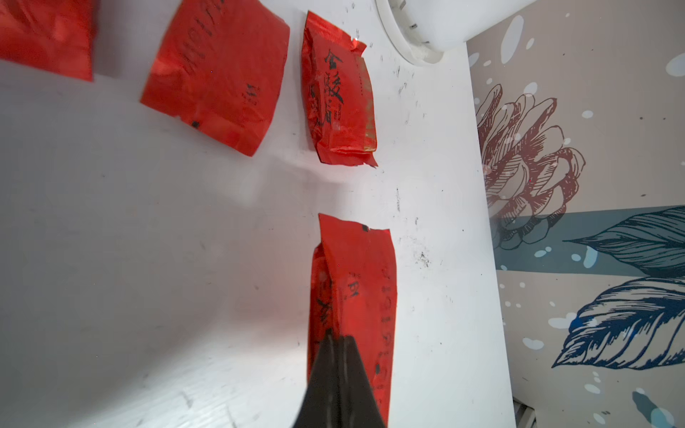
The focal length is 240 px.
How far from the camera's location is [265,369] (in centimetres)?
13.8

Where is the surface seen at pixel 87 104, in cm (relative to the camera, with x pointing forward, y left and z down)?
(10.3, 10.8, -4.2)

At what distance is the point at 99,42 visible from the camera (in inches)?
4.23

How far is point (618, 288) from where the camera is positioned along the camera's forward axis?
32.5 cm

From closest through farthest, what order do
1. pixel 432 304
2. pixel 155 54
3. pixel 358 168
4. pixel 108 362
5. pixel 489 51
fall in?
pixel 108 362 → pixel 155 54 → pixel 358 168 → pixel 432 304 → pixel 489 51

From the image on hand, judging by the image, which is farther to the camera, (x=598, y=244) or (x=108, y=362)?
(x=598, y=244)

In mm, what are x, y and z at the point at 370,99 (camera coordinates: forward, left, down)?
(188, -25, -81)

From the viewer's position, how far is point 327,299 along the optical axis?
0.095 meters

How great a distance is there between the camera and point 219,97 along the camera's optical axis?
0.388 ft

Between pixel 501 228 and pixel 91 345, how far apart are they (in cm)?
51.4

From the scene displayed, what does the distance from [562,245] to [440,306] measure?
260 millimetres

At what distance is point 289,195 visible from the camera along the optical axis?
6.28 inches

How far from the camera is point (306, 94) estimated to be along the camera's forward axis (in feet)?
0.555

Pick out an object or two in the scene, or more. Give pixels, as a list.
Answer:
- held tea bag [356, 274]

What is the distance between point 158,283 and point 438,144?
0.965 ft

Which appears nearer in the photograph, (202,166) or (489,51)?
(202,166)

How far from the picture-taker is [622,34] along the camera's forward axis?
1.017 ft

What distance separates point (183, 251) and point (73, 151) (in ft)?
0.187
